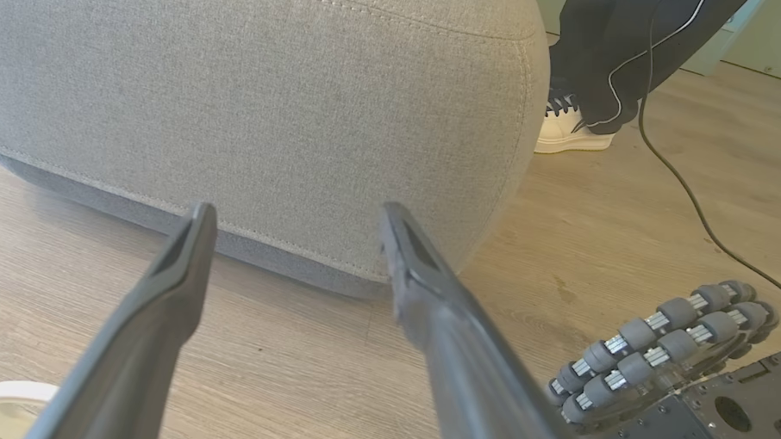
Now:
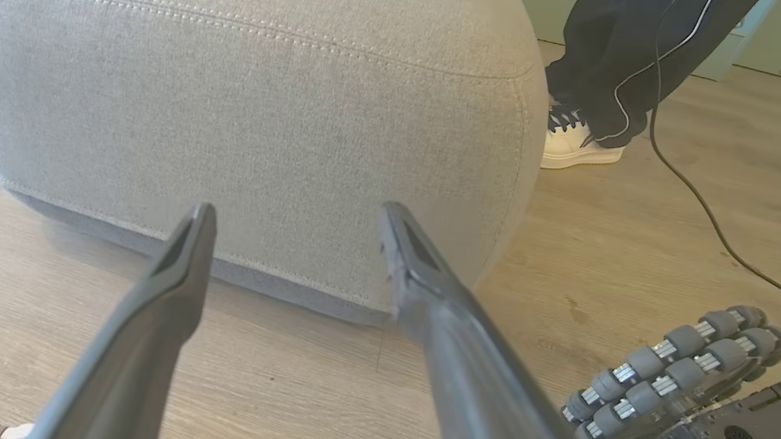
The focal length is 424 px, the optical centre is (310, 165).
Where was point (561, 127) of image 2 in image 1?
[554, 112]
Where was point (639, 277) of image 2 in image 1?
[625, 260]
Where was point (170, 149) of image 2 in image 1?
[160, 107]
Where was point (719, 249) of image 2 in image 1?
[703, 235]
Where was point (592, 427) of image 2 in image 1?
[582, 399]
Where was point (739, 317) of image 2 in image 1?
[731, 291]
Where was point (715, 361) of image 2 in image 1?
[707, 333]
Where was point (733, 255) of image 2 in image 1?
[716, 242]
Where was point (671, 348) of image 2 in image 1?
[664, 319]
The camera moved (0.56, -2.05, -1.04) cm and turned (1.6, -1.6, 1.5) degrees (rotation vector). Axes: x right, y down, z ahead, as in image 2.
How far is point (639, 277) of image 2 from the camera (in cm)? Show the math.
In image 1: (625, 260)
Lens distortion: too large to triangulate
Depth by eye ≈ 63.0 cm
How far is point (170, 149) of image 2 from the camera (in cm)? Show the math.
In image 1: (160, 107)
Lens distortion: small
With the camera's turn undone = (160, 107) rotated by (-1.6, 1.6, -1.5) degrees = (172, 123)
Parallax in y = 123 - 149 = -26 px
Pixels from centre = 123 - 165 = -42 px
Depth = (focal length · move down - pixels from centre · move ahead) / parallax = (424 · (-2.05) - (-42) · (-1.04)) / (-26) = (-869.2 - 43.68) / (-26) = -912.88 / (-26) = 35.1 cm
